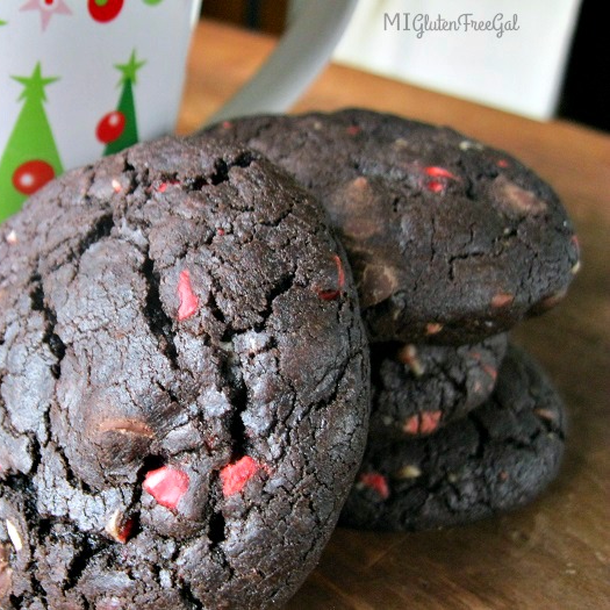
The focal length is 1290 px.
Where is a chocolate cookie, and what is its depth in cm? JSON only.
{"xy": [151, 389], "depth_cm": 20.2}
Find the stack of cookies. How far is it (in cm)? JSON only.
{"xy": [438, 308], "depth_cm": 22.5}
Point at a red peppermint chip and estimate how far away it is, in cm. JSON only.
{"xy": [186, 296], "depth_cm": 20.6}
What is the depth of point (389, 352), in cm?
23.6
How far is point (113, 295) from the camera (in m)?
0.21
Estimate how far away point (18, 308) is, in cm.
21.9
